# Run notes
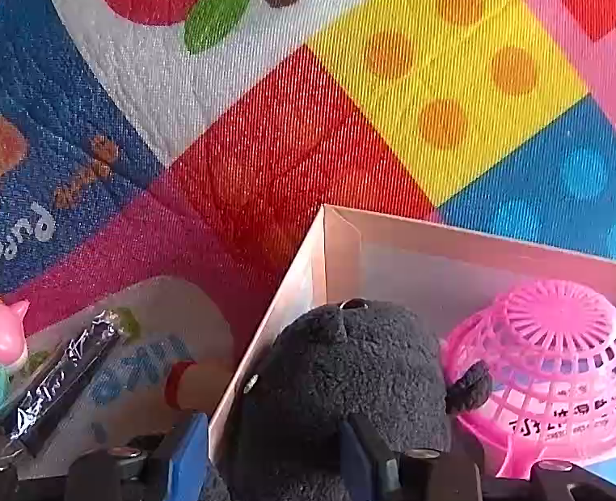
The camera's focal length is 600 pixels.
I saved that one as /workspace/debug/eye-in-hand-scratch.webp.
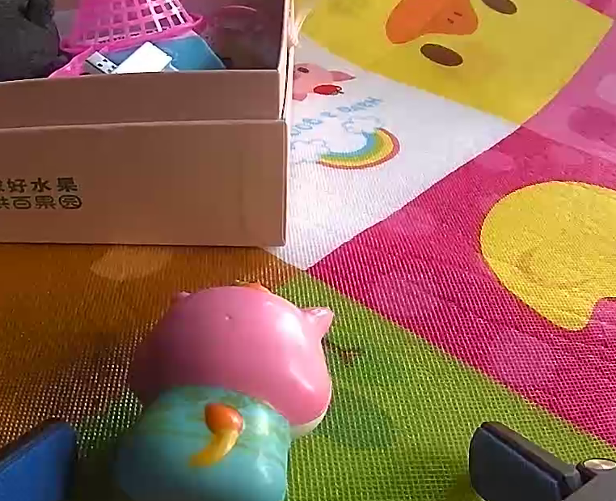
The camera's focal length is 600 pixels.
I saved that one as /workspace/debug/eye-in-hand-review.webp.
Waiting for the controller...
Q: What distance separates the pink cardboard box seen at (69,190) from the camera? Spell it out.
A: two hundred nine millimetres
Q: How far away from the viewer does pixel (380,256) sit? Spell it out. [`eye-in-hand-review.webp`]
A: two hundred twenty-six millimetres
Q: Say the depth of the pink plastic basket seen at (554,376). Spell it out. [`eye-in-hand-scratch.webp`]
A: one hundred eighty-four millimetres
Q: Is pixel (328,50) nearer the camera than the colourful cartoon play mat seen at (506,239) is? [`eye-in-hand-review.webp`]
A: no
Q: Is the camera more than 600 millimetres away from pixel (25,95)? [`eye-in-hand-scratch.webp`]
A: no
